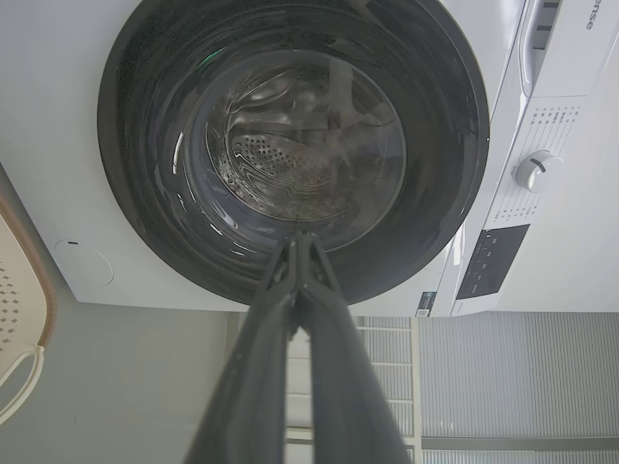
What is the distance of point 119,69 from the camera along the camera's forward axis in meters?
0.350

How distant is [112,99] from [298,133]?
0.800 feet

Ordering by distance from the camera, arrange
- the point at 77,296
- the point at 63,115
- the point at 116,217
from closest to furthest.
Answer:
1. the point at 63,115
2. the point at 116,217
3. the point at 77,296

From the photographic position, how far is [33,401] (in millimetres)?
565

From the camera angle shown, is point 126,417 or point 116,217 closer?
point 116,217

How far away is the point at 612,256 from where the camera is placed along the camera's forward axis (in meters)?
0.595

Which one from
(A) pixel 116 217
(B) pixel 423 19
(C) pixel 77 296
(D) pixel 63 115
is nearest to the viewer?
(B) pixel 423 19

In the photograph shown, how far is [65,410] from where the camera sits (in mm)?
646

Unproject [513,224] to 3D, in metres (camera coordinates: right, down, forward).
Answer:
(0.325, -0.012, 0.507)

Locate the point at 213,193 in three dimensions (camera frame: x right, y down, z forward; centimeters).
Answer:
(-15.5, -6.1, 50.7)

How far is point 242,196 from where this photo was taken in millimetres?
539

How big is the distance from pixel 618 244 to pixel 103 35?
34.88 inches

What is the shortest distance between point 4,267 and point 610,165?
0.885 m

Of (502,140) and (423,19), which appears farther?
(502,140)

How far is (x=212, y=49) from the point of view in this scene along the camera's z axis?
354mm

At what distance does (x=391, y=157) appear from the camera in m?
0.448

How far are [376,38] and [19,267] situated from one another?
53.1 cm

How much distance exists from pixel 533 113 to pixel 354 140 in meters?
0.230

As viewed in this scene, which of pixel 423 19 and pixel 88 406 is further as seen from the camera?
pixel 88 406

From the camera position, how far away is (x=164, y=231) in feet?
1.560

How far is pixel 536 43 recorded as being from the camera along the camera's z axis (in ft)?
1.149

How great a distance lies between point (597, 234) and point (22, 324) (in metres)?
0.933

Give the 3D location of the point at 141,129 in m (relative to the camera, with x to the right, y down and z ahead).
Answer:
(-0.216, -0.131, 0.398)
